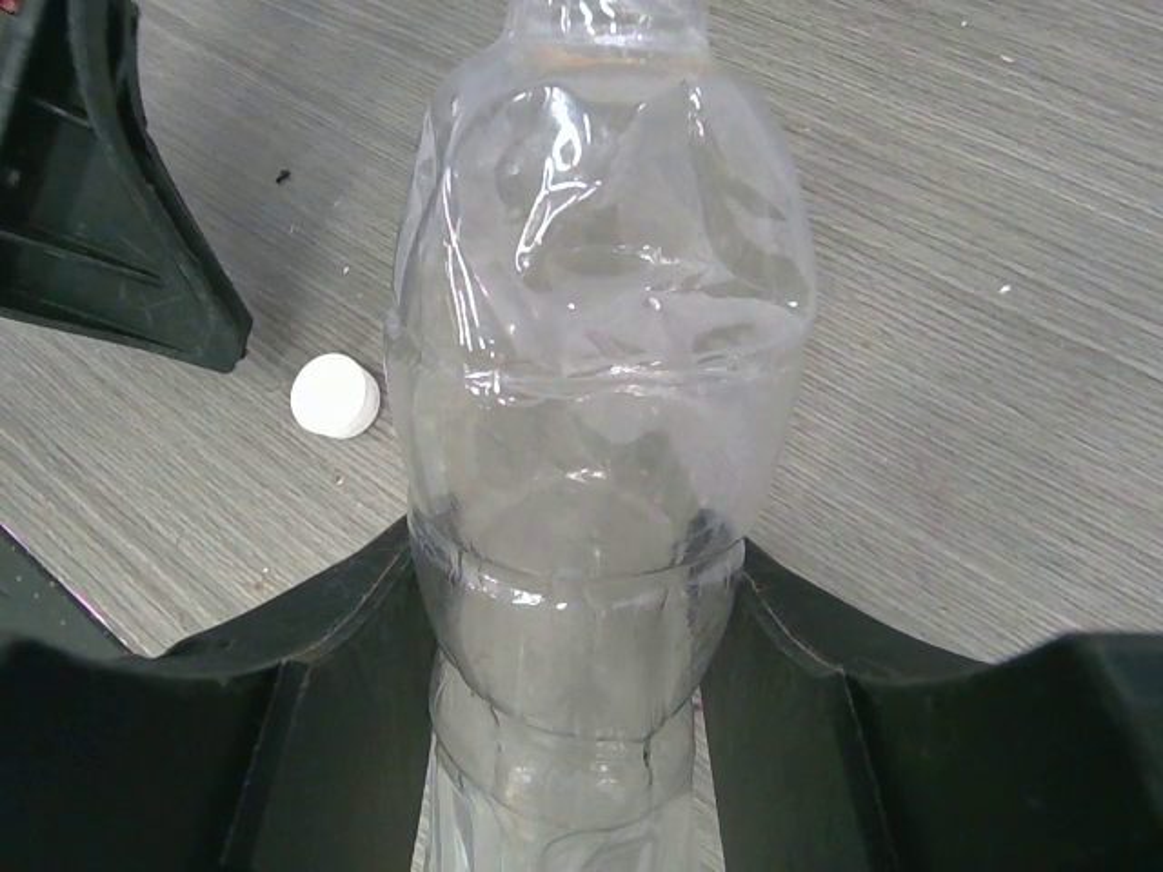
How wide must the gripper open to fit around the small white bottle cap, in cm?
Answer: About 3.3 cm
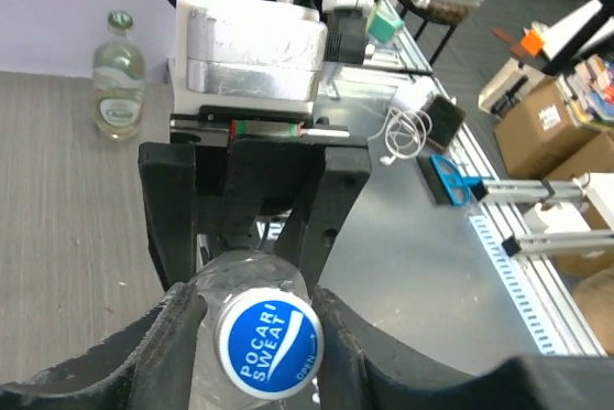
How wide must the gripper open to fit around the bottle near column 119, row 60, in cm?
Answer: About 6.1 cm
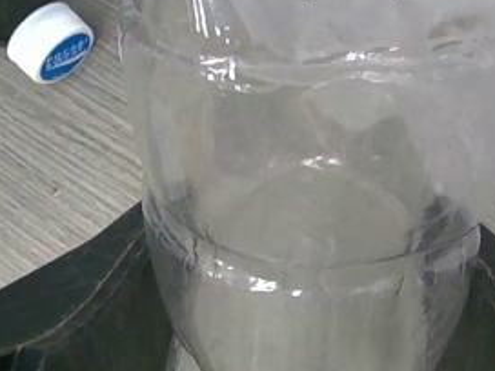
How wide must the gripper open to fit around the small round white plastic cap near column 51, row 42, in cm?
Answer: About 2.8 cm
